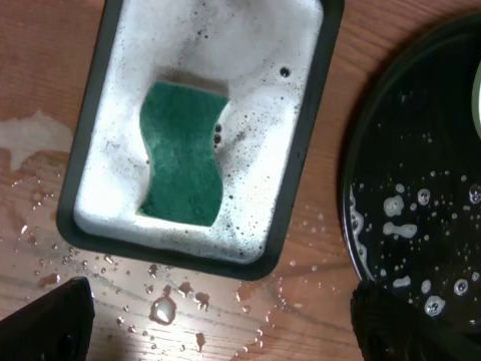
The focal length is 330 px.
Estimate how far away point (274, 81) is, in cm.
29.7
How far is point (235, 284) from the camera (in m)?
0.321
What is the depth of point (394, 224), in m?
0.334
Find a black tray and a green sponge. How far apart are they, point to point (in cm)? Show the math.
Black tray: pixel (421, 231), depth ≈ 33.9 cm
Green sponge: pixel (182, 150), depth ≈ 27.1 cm
Gap in the image plane ≈ 25.4 cm
Depth gap = 33.9 - 27.1 = 6.8 cm
Distance = sqrt(gap in the image plane^2 + depth gap^2) = sqrt(25.4^2 + 6.8^2) = 26.3 cm
